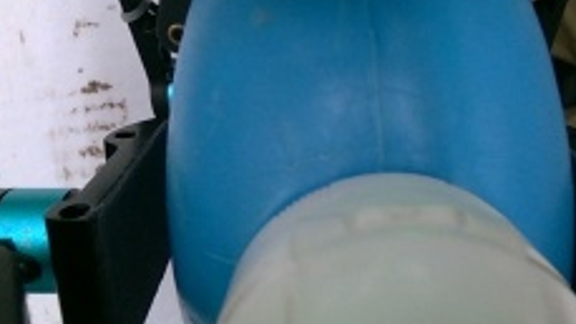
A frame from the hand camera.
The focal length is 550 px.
Operator: Looking at this photo, what's the depth of the bottle seen at (x=368, y=79) (centimeters)? Answer in a sentence.
Robot: The camera is 7.1 centimetres from the bottle seen at (x=368, y=79).
Operator: Looking at this photo, what's the depth of the spot at pixel (x=242, y=76) (centimeters)? Answer in a sentence.
Robot: The camera is 7.5 centimetres from the spot at pixel (x=242, y=76).
Operator: Looking at this photo, what's the depth of the spot at pixel (x=418, y=317) (centimeters)? Answer in a sentence.
Robot: The camera is 5.0 centimetres from the spot at pixel (x=418, y=317).
Operator: Looking at this photo, what's the depth of the spot at pixel (x=456, y=136) (centimeters)? Answer in a sentence.
Robot: The camera is 7.0 centimetres from the spot at pixel (x=456, y=136).
Operator: Looking at this photo, what's the depth of the spot at pixel (x=358, y=139) (centimeters)? Answer in a sentence.
Robot: The camera is 6.9 centimetres from the spot at pixel (x=358, y=139).
Operator: Looking at this photo, what's the depth of the spot at pixel (x=526, y=119) (centimeters)? Answer in a sentence.
Robot: The camera is 7.5 centimetres from the spot at pixel (x=526, y=119).
